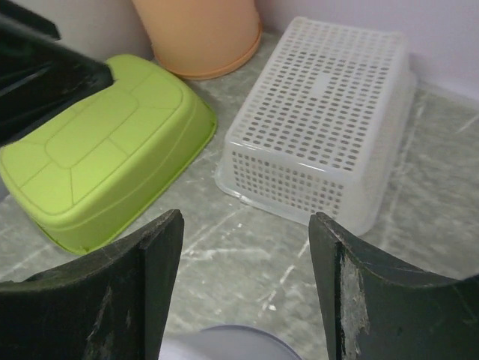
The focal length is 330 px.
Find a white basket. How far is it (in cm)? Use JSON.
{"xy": [314, 134], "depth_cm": 43.9}
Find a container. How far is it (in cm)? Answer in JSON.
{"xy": [204, 33], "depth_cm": 58.3}
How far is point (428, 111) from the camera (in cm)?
54.8
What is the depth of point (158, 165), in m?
0.52
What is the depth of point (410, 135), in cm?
53.1
